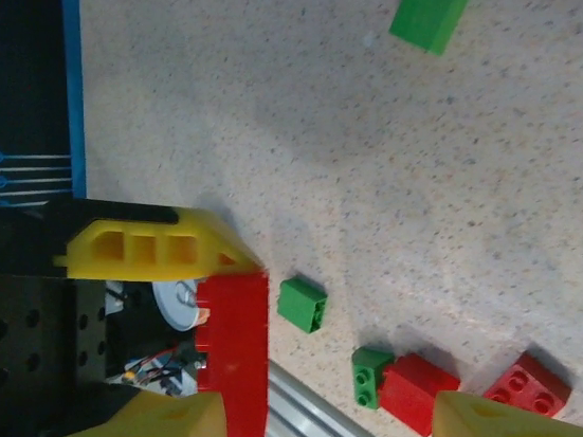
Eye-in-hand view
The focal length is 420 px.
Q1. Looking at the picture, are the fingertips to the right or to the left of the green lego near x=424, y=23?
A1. Left.

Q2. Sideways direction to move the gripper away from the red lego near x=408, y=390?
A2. Left.

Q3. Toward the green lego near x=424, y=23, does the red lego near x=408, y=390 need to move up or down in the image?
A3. Up.

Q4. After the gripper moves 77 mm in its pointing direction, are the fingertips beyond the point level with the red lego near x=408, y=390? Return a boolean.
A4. False

